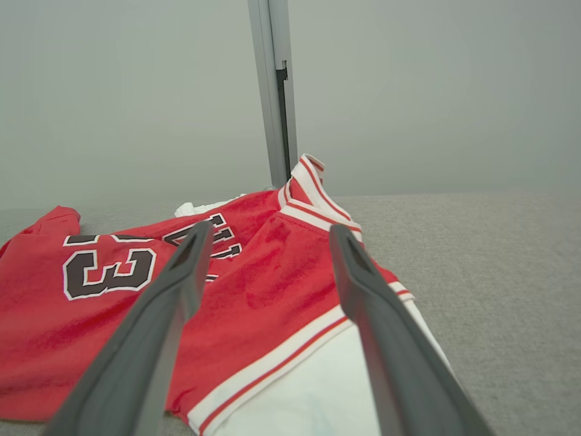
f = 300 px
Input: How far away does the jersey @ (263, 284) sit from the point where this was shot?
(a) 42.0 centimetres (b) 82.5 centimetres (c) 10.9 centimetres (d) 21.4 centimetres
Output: d
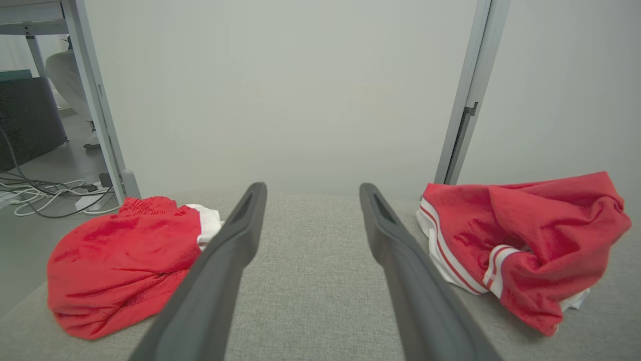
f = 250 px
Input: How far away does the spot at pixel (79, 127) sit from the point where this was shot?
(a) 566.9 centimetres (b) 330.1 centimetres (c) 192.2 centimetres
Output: c
